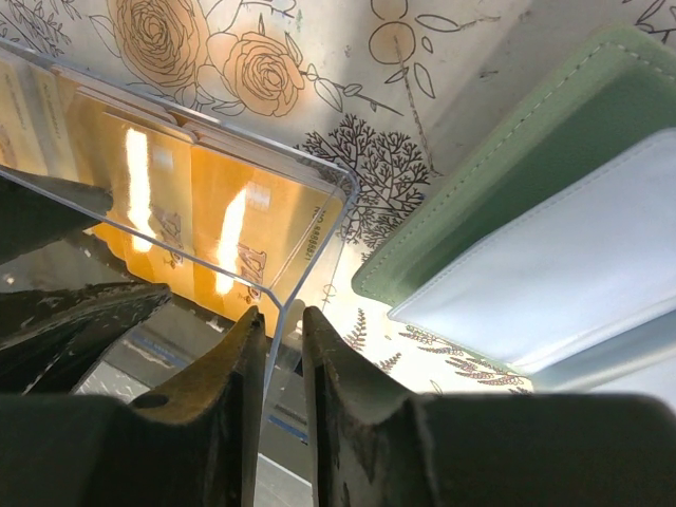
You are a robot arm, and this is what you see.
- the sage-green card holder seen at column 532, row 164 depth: 10.8 centimetres.
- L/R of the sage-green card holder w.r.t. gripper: Right.
